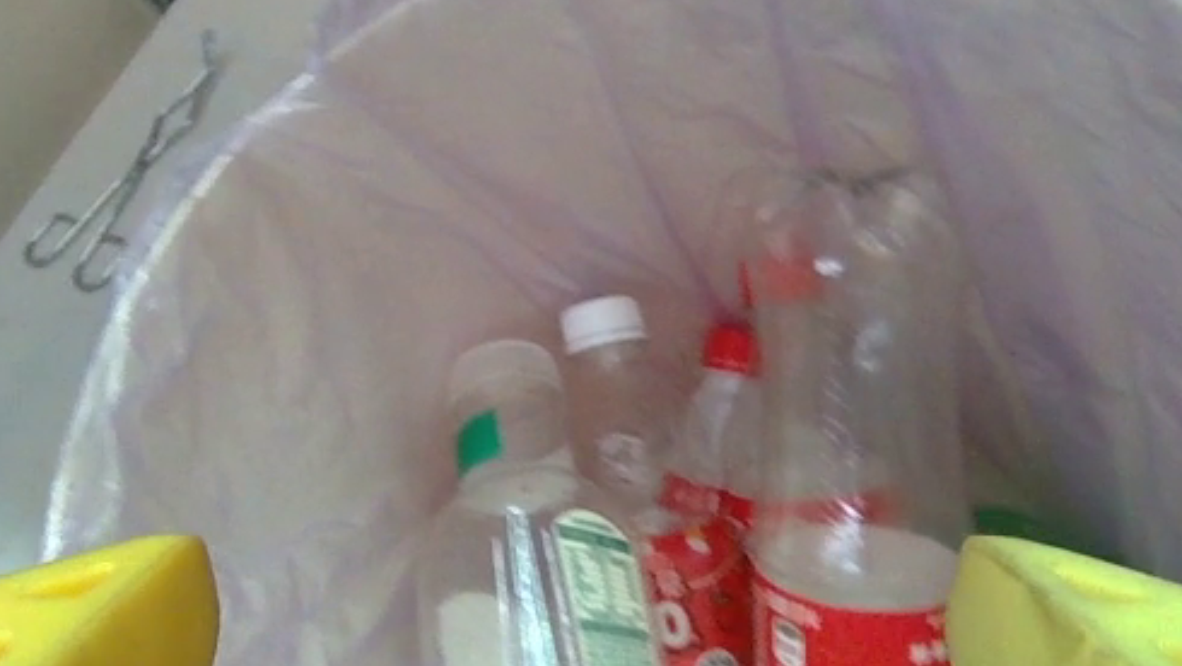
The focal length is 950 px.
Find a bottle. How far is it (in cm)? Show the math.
Pixel: (855, 269)
Edge pixels: (762, 507), (964, 495)
Apparent span = sqrt((964 - 762)^2 + (507 - 495)^2) = 202 px
Actual span ≈ 5.6 cm
Depth = focal length * actual span / apparent span = 950 * 5.6 / 202 = 26.3 cm
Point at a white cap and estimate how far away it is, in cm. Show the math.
Pixel: (604, 319)
Edge pixels: (564, 331), (639, 314)
Apparent span = sqrt((639 - 564)^2 + (331 - 314)^2) = 77 px
Actual span ≈ 2.8 cm
Depth = focal length * actual span / apparent span = 950 * 2.8 / 77 = 34.5 cm
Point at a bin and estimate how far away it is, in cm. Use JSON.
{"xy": [517, 126], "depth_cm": 28.7}
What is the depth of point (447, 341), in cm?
33.7
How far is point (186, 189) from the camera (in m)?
0.250
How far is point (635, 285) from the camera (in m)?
0.356
